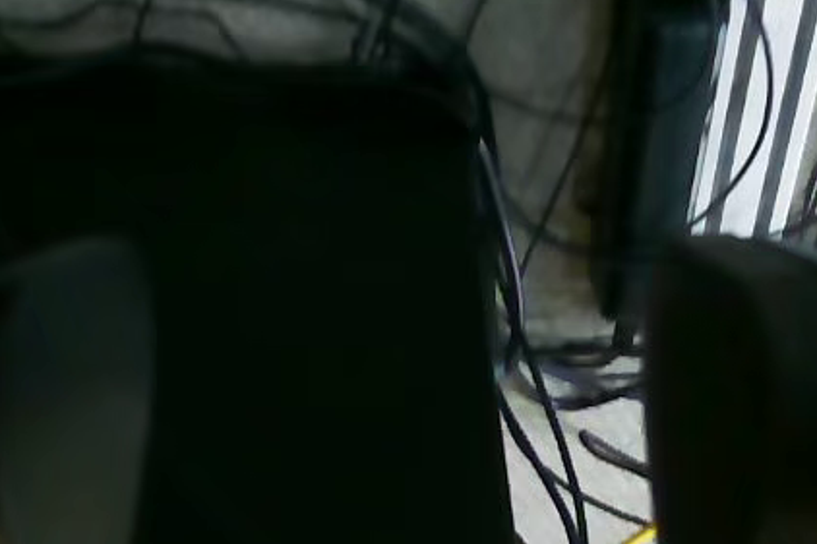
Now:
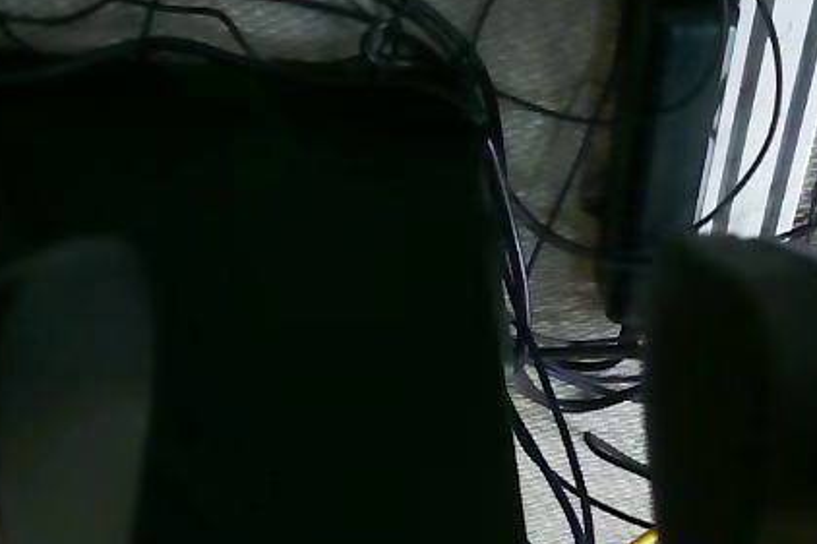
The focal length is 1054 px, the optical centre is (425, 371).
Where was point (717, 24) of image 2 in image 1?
[707, 24]
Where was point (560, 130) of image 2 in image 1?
[553, 130]
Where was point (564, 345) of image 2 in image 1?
[558, 343]
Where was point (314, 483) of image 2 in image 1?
[304, 486]
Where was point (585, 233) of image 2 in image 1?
[579, 232]
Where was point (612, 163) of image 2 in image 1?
[605, 162]
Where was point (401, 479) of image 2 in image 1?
[391, 481]
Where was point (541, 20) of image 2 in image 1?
[532, 21]
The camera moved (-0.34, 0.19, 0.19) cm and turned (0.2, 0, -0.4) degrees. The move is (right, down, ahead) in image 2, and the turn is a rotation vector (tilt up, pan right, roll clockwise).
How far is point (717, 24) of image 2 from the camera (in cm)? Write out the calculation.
In image 1: (707, 24)
Lens distortion: small
With the camera's turn undone = (707, 24) rotated by (-0.2, 0, 0.4) degrees = (709, 30)
Disparity in x = 709 − 717 = -8 px, too small to triangulate
Depth ≈ 59.3 cm
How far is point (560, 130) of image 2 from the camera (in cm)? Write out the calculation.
In image 1: (553, 130)
Lens distortion: small
With the camera's turn undone = (553, 130) rotated by (-0.2, 0, 0.4) degrees = (555, 135)
Disparity in x = 555 − 560 = -5 px, too small to triangulate
Depth ≈ 66.3 cm
